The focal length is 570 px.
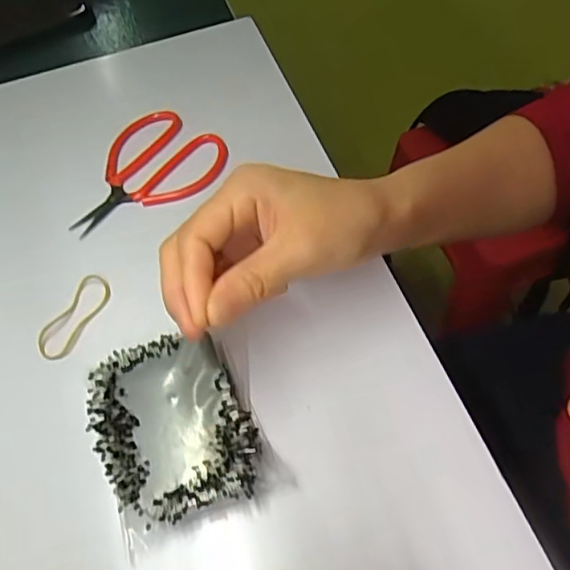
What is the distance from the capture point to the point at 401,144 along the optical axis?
2.896ft

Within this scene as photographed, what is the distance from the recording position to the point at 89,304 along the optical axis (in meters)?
0.34

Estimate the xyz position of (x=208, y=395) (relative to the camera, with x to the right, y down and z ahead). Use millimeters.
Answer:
(-38, 55, 290)

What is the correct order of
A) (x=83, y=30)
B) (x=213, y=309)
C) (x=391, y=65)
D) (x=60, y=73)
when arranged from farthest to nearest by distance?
(x=391, y=65) → (x=83, y=30) → (x=60, y=73) → (x=213, y=309)

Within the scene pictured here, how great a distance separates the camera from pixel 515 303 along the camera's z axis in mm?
875

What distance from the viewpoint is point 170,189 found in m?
0.39

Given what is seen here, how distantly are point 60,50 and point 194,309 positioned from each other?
421 millimetres

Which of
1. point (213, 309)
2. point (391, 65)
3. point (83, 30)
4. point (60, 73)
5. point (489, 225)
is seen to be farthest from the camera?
point (391, 65)

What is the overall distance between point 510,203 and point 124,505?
27.8 centimetres

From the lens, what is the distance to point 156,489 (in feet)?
0.88

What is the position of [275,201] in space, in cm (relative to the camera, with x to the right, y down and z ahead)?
(-0.4, -3.9, 26.5)

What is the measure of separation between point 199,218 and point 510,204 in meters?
0.20

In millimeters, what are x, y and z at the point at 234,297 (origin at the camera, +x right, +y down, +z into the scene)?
(-22, 5, 256)

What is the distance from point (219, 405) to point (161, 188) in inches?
6.62

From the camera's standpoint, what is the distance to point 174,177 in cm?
39.3

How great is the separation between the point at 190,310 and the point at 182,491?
0.09 meters

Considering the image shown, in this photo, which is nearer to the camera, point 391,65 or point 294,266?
point 294,266

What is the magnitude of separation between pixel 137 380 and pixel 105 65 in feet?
0.99

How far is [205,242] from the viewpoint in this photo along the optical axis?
0.26 m

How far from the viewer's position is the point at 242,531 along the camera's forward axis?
27.6 cm

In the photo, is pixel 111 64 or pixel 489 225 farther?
pixel 111 64

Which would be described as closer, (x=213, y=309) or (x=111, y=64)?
(x=213, y=309)

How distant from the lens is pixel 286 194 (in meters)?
0.27
